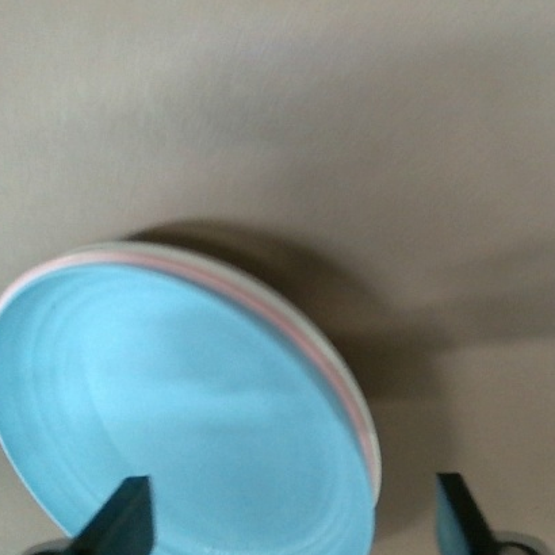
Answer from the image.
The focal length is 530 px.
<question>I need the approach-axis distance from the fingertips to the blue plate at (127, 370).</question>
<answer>0.09 m forward.</answer>
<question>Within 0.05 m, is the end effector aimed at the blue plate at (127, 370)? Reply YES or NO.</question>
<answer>NO</answer>
